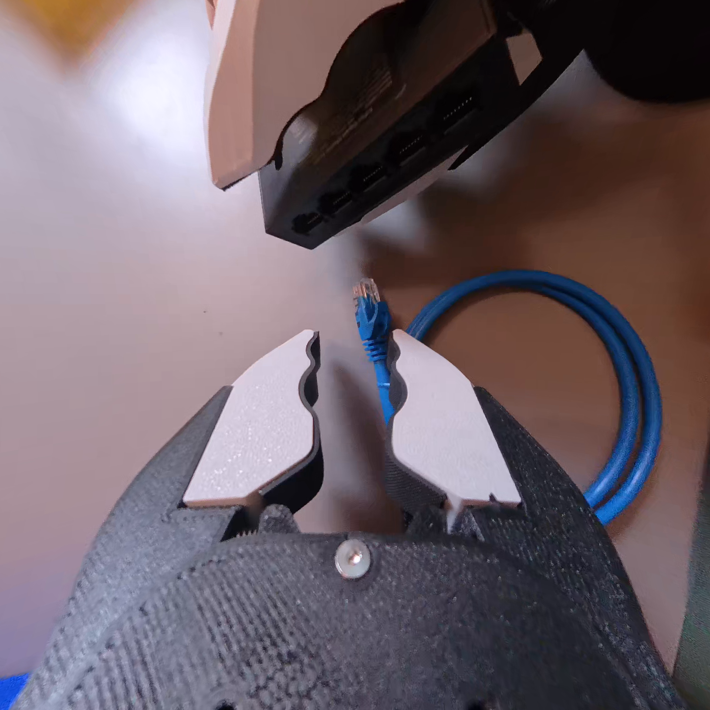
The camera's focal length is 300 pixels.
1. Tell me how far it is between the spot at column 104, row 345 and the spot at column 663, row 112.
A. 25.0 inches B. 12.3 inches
B
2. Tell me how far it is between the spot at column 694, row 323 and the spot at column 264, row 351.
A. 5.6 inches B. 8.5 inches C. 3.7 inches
B
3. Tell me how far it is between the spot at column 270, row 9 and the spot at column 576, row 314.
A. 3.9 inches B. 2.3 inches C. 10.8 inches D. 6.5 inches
D
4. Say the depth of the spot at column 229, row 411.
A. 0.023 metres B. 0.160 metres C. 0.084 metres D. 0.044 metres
C
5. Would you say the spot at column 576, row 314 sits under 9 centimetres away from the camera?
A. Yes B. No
B
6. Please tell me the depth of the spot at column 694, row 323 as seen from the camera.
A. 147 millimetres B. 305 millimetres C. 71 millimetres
A
